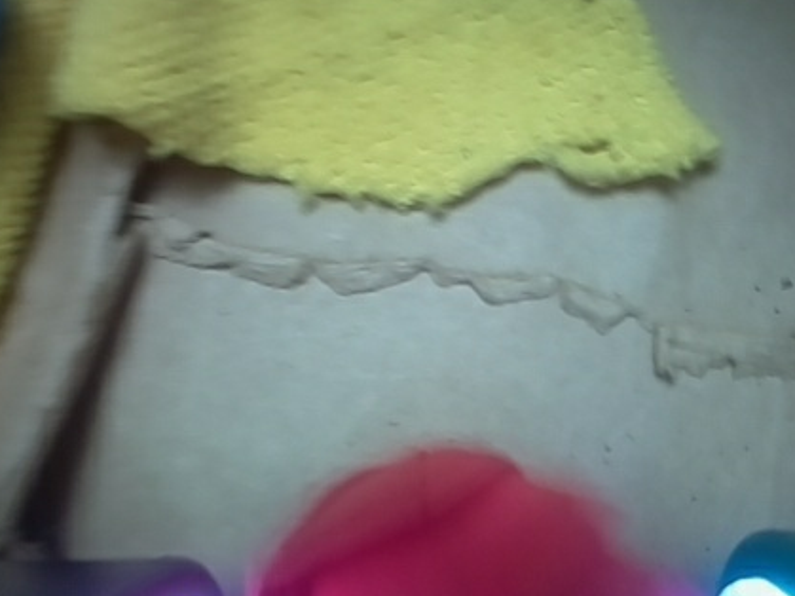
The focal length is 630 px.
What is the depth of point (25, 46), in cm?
8.3
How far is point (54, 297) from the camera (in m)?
0.089
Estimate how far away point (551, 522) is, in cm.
8.2
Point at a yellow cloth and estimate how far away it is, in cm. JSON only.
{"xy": [382, 55], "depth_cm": 9.1}
